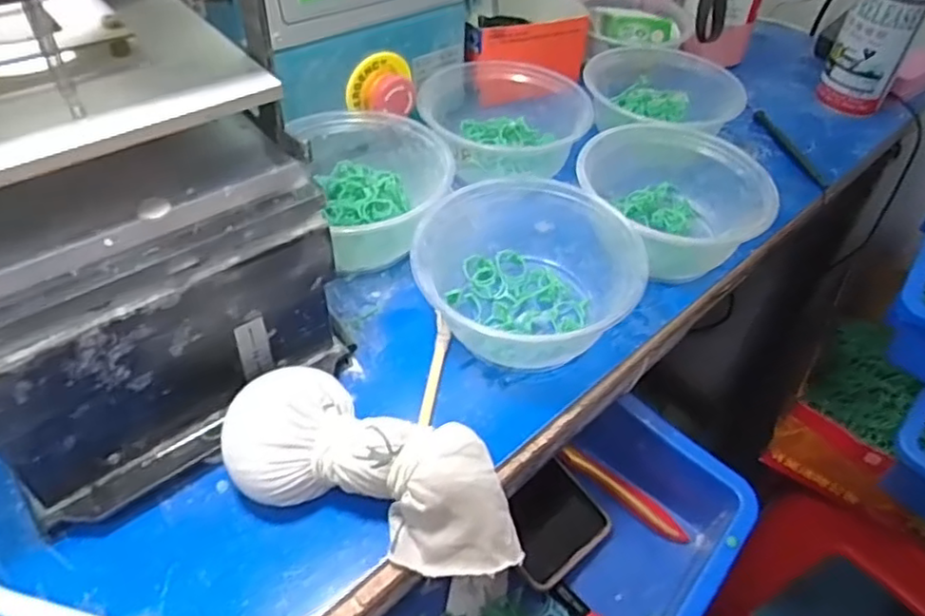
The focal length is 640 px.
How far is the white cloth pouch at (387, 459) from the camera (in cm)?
31.1
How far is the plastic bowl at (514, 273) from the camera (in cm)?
40.7
